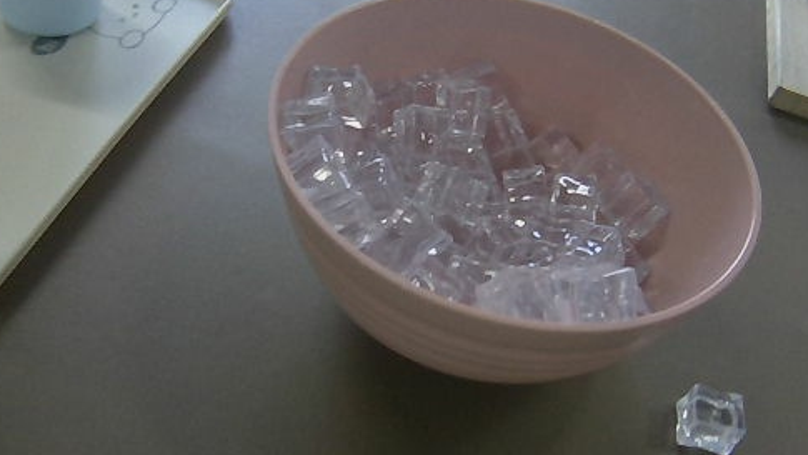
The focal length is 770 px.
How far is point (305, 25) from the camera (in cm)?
49.8
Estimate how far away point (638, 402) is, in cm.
35.9
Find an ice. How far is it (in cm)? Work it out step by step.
Location: (710, 424)
Endpoints: (676, 410), (746, 428)
Apparent size = sqrt((746 - 676)^2 + (428 - 410)^2) = 72 px
Actual size ≈ 3.1 cm
Depth = focal length * actual size / apparent size = 770 * 3.1 / 72 = 33.2 cm
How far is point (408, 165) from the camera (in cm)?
34.7
